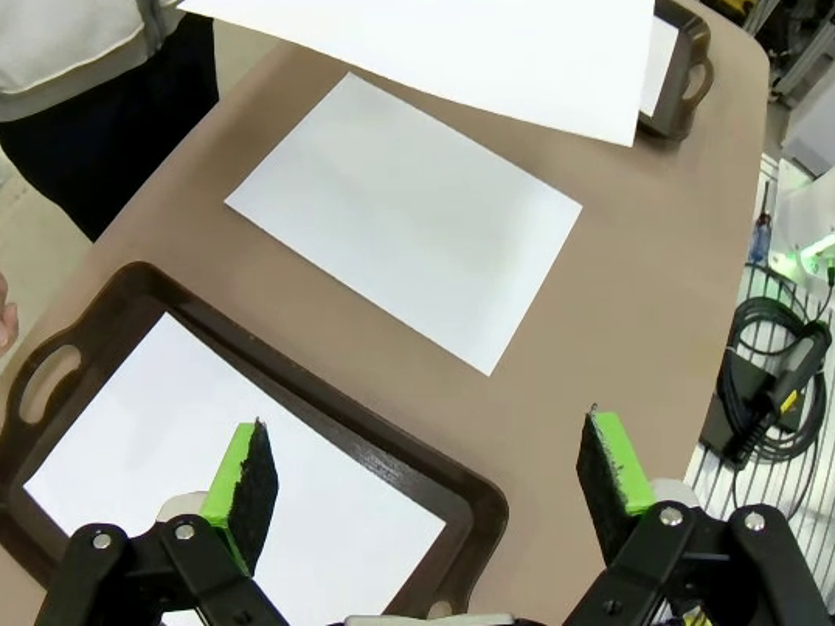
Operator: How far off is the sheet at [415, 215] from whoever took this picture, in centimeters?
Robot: 53.8cm
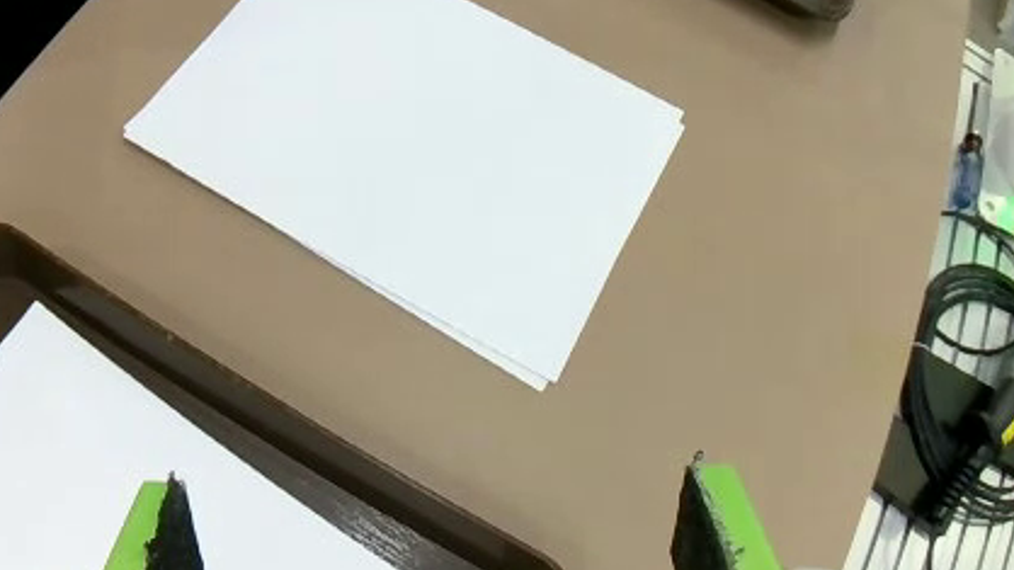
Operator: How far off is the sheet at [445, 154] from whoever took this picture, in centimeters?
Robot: 53.6cm
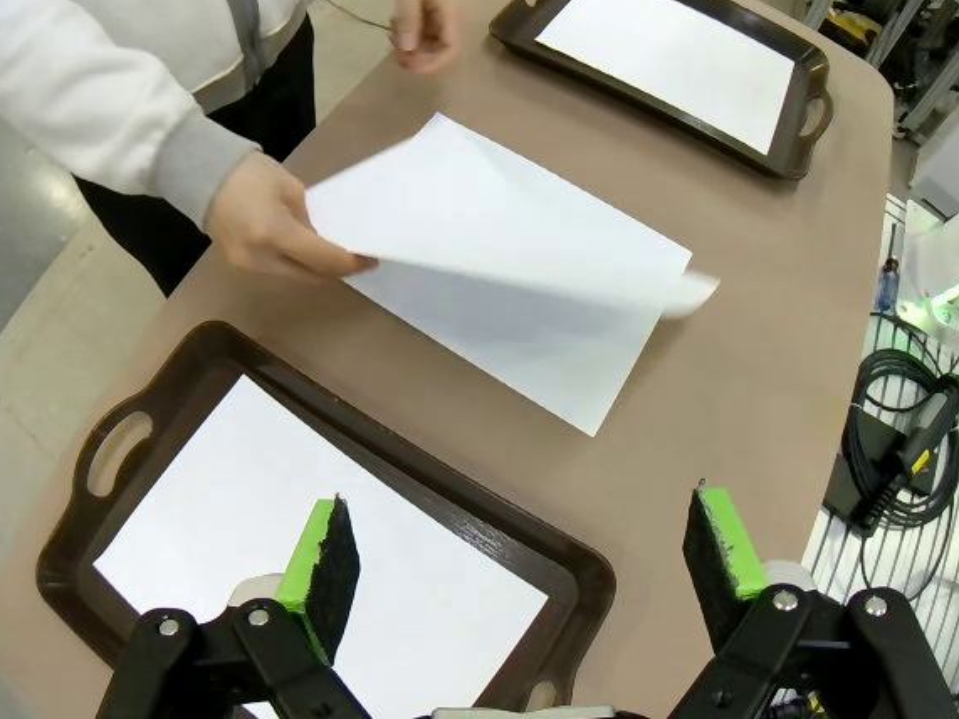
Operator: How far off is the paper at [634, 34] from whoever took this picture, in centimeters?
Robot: 68.5cm
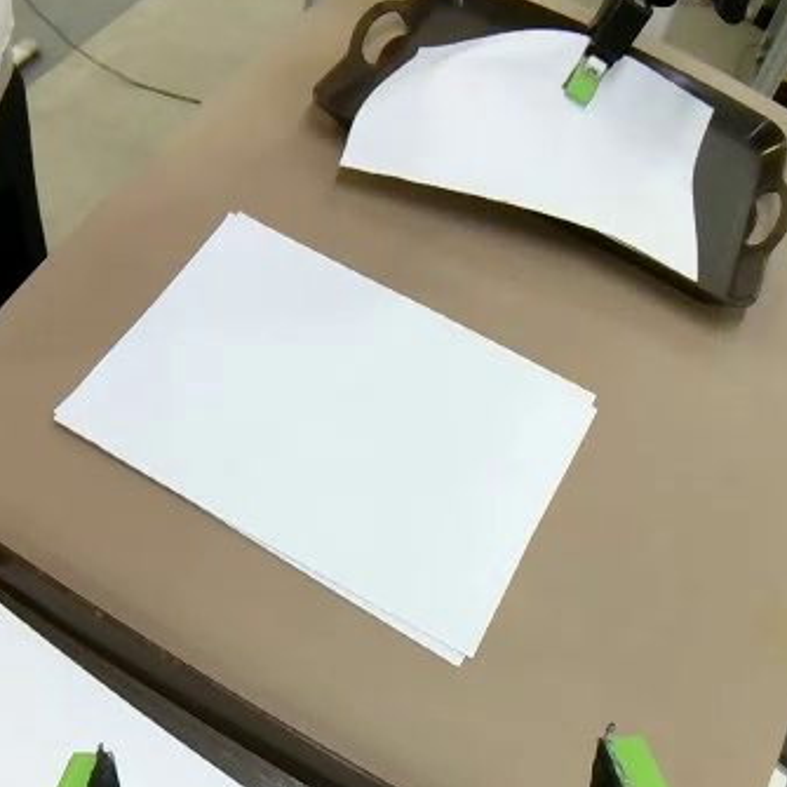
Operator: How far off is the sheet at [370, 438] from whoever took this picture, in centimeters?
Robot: 53.5cm
